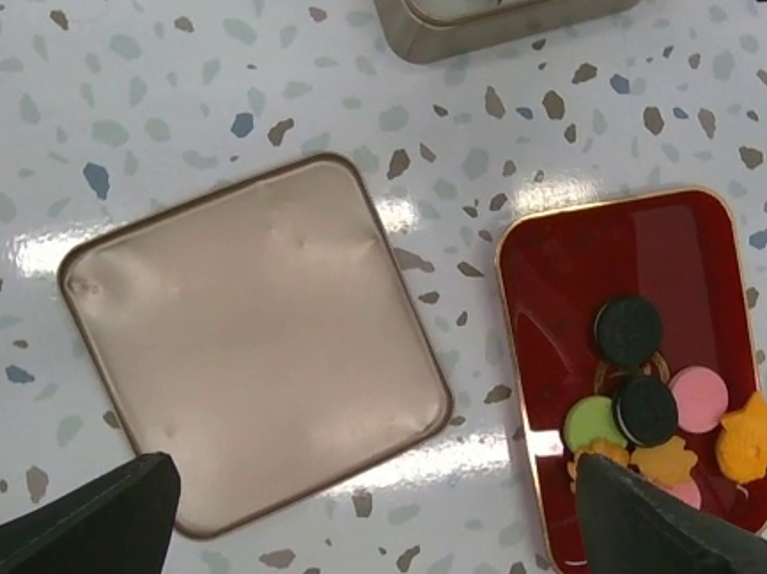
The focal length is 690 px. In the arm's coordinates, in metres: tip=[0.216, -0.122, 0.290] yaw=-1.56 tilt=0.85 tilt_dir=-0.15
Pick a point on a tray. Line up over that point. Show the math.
Tray: at (666, 248)
Where the gripper would land: (313, 389)
Error right in the picture ≈ 0.234 m
Error up in the picture ≈ 0.091 m
Picture right, in the arm's axes = (cos(yaw), sin(yaw)) = (cos(-1.56), sin(-1.56)) = (0.011, -1.000)
Picture up, in the arm's axes = (-sin(yaw), cos(yaw)) = (1.000, 0.011)
Move = error right * picture right + error up * picture up = 0.234 * (0.011, -1.000) + 0.091 * (1.000, 0.011) = (0.094, -0.233) m
Target = tip + move = (0.216, -0.122) + (0.094, -0.233) = (0.310, -0.355) m
Length of the move = sqrt(0.094^2 + (-0.233)^2) = 0.251 m
Lined up before moving (within 0.02 m)? 0.251 >= 0.02, so no
